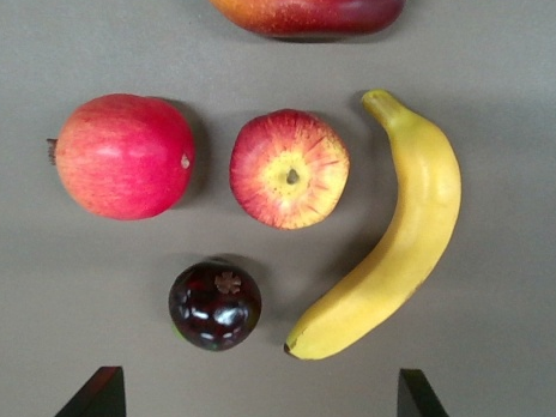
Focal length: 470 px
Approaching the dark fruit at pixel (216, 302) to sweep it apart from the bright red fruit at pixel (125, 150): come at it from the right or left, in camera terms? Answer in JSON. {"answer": "left"}
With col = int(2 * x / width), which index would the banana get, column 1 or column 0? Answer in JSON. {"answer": "column 1"}
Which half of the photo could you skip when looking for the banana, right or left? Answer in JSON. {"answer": "left"}
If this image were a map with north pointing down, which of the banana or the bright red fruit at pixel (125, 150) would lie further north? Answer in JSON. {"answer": "the banana"}
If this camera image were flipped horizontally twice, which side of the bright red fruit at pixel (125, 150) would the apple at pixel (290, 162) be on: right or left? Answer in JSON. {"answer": "right"}
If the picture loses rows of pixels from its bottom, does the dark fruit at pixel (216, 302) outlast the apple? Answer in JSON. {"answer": "no"}
